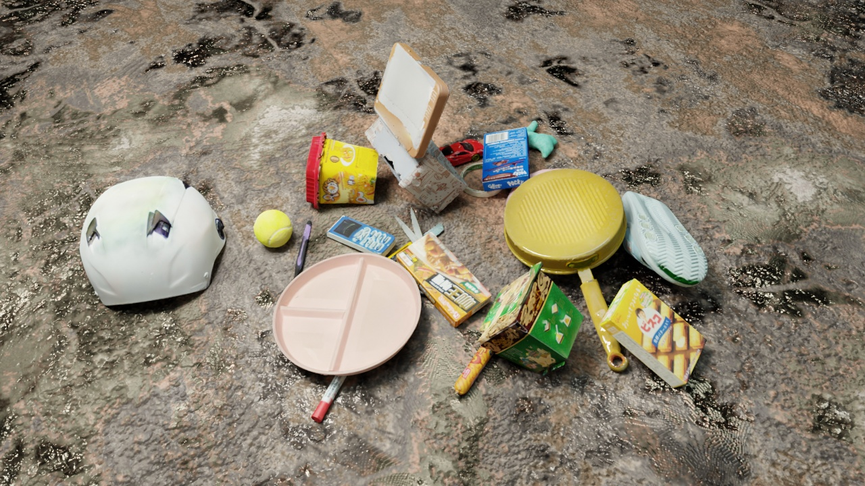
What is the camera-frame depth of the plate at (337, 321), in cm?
95.4
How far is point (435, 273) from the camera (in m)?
0.980
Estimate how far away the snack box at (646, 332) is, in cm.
88.6
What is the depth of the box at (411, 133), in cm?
107.7
